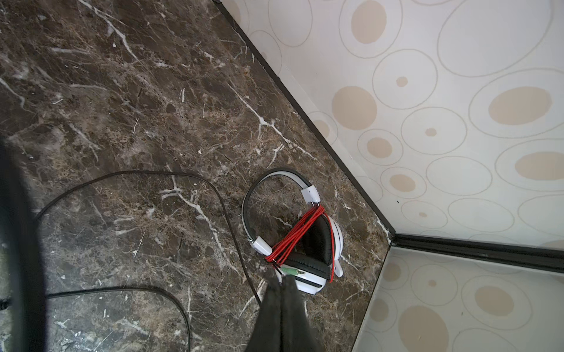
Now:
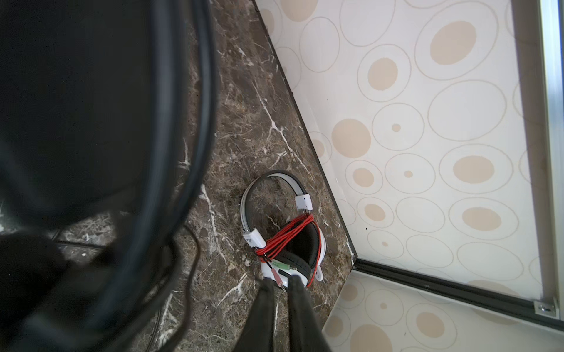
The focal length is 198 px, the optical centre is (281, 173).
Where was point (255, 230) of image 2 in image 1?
[258, 238]
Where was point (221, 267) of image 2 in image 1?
[235, 279]
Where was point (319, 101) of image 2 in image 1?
[308, 77]
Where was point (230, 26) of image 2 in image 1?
[189, 33]
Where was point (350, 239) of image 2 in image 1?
[383, 215]
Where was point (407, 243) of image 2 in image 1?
[450, 210]
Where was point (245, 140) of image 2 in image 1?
[233, 147]
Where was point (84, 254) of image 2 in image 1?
[101, 297]
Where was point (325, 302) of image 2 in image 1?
[362, 289]
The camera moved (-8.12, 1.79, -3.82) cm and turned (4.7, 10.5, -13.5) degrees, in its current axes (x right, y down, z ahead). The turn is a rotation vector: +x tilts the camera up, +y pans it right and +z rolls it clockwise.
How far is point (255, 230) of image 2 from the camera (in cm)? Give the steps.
Same point in image 1: (258, 238)
Lens distortion: small
With the camera's turn undone = (258, 238) rotated by (-4.7, -10.5, 13.5) degrees = (201, 248)
Disparity in x = 201 - 255 = -54 px
Pixels from centre = 201 - 281 = -80 px
Depth = (focal length * move right - pixels from centre * move ahead) / disparity = (198 * (-8.12) - (-80) * (-3.82)) / (-54) = (-1607.76 - 305.6) / (-54) = -1913.36 / (-54) = 35.4 cm
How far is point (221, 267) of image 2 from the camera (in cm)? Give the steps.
Same point in image 1: (235, 279)
Lens distortion: small, but non-square pixels can throw off triangulation
Depth: about 36.2 cm
